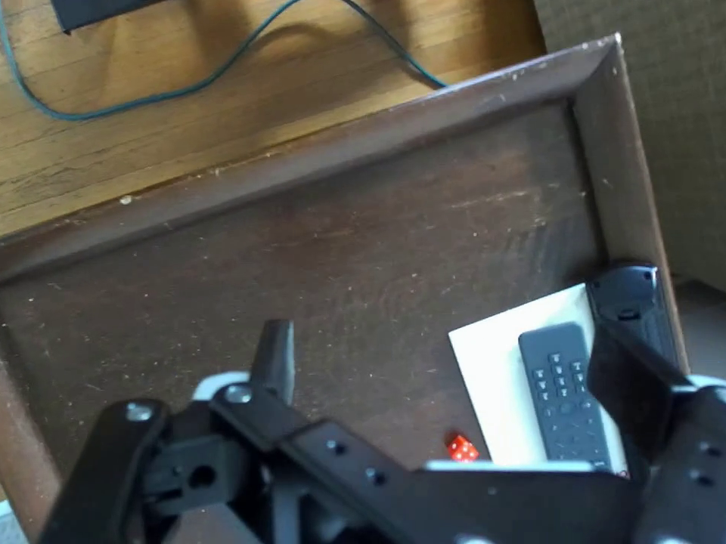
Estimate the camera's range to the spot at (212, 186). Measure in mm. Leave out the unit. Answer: 369
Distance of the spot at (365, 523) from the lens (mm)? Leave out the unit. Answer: 78
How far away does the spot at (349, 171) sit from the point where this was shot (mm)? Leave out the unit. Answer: 399
